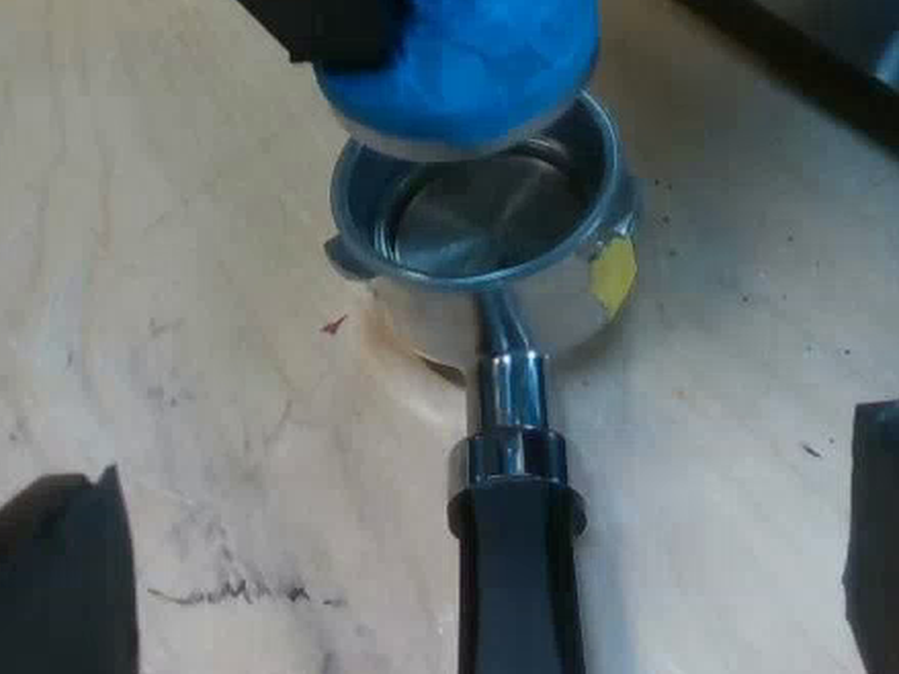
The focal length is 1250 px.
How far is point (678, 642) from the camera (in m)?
0.233
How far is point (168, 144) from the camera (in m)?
0.313
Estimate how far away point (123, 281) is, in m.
0.290
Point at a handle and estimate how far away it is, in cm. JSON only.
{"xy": [517, 525], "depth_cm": 22.2}
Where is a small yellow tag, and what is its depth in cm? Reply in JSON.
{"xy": [613, 267], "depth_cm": 24.5}
